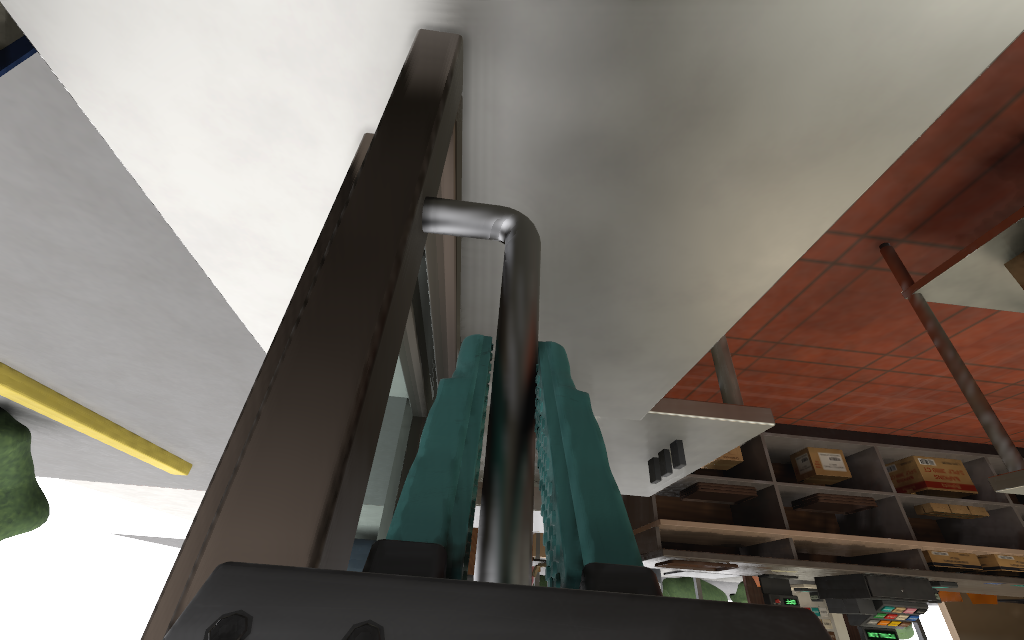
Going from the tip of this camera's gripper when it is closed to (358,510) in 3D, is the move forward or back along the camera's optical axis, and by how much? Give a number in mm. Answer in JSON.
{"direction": "back", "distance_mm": 36}

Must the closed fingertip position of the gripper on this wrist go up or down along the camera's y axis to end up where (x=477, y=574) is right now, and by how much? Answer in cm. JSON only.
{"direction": "down", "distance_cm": 5.3}

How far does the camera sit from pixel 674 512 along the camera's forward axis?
3178mm

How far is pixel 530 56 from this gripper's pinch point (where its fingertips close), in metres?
0.213

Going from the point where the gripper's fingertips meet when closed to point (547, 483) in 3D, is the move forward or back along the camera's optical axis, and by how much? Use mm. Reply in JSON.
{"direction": "back", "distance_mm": 69}

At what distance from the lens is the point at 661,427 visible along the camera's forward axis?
0.920 m

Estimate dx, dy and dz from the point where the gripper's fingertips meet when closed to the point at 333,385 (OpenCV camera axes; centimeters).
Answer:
(-5.2, 0.4, -4.4)

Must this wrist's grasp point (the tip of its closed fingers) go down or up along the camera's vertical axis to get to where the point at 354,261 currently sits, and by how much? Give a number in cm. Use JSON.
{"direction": "up", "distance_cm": 3.5}

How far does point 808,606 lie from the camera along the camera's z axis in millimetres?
4128

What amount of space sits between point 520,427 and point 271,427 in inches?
2.77

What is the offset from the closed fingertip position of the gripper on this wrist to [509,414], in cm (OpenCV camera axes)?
(-0.1, 1.5, -3.3)

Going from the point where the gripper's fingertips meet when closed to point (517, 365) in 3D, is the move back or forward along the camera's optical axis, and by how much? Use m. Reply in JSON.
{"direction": "back", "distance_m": 0.023}

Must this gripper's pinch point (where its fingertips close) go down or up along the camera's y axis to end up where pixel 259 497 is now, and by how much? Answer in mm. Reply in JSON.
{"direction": "down", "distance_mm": 29}

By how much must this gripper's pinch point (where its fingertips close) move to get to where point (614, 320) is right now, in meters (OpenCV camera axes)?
(0.123, -0.014, 0.344)

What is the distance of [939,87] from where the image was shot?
0.275 meters

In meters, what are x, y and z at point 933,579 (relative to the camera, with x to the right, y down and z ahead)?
(2.572, 1.584, 2.589)

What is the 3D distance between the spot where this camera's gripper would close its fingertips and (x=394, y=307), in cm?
4.9

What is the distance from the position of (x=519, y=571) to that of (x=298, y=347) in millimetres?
90

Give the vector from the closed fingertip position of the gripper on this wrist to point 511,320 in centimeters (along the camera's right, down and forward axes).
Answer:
(0.0, -1.5, -1.2)

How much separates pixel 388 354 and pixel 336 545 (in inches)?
2.36
